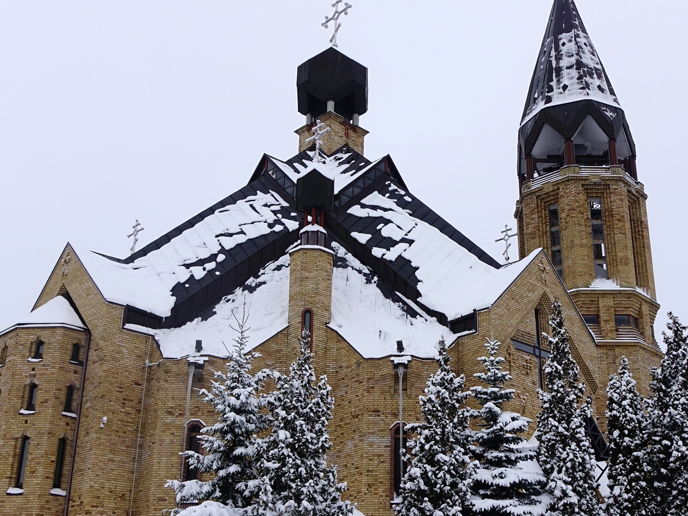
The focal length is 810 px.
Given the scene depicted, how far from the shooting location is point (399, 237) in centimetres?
2443

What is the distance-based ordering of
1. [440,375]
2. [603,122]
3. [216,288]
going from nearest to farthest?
[440,375], [216,288], [603,122]

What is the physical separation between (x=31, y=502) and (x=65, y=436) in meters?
1.67

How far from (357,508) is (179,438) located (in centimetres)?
451

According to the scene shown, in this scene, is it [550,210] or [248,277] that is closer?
[248,277]

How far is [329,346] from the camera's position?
64.6ft

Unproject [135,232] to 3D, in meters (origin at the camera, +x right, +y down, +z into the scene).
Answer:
(-6.13, -0.73, 25.15)

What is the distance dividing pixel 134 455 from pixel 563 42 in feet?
73.4

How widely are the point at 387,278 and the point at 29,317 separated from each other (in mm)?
9062

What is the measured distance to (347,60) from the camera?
107 feet

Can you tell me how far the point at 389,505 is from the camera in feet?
59.5

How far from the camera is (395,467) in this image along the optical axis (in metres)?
18.6

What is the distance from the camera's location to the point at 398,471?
732 inches

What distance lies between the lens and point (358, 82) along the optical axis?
3258cm

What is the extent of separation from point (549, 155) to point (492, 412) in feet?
55.9

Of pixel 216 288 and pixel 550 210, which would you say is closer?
pixel 216 288

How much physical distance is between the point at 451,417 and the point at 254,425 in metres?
3.43

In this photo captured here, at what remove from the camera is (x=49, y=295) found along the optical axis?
76.4 feet

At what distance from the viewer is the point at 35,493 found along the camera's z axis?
1850cm

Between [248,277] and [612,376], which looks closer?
[612,376]

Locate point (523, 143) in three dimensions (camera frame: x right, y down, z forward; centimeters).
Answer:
(682, -432, 3041)

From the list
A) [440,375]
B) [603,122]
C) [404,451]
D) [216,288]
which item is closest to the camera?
[440,375]

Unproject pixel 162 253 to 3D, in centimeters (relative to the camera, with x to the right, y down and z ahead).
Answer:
(-500, -9, 2345)
